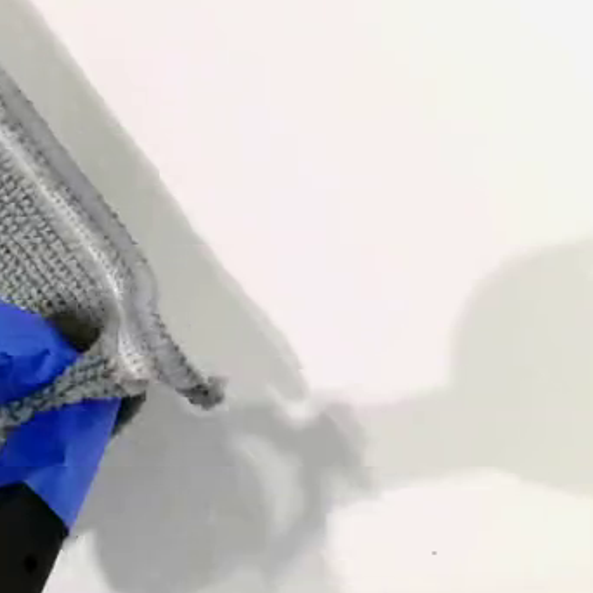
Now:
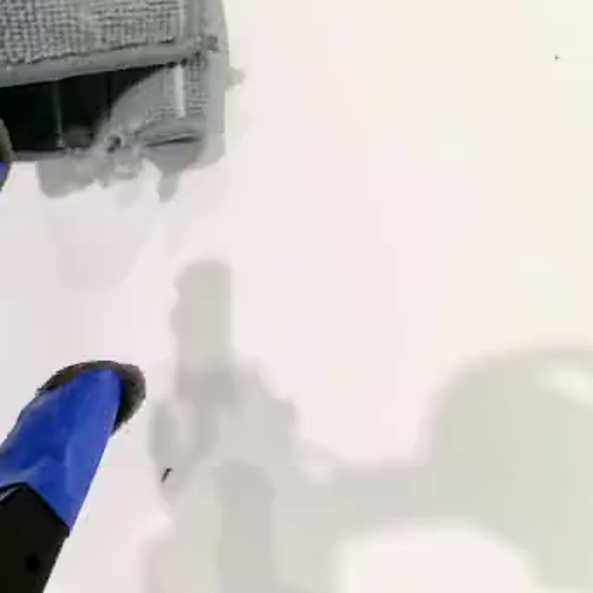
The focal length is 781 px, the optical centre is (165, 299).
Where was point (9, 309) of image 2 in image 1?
out of view
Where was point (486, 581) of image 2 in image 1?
out of view
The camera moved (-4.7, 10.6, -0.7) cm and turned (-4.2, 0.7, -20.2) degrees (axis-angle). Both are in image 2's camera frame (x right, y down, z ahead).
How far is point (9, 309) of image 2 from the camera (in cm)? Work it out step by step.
Match in image 1: out of view, so can't triangulate
Estimated depth: about 22.5 cm
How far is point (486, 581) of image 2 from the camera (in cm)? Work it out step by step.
Match in image 1: out of view, so can't triangulate
Estimated depth: about 18.3 cm
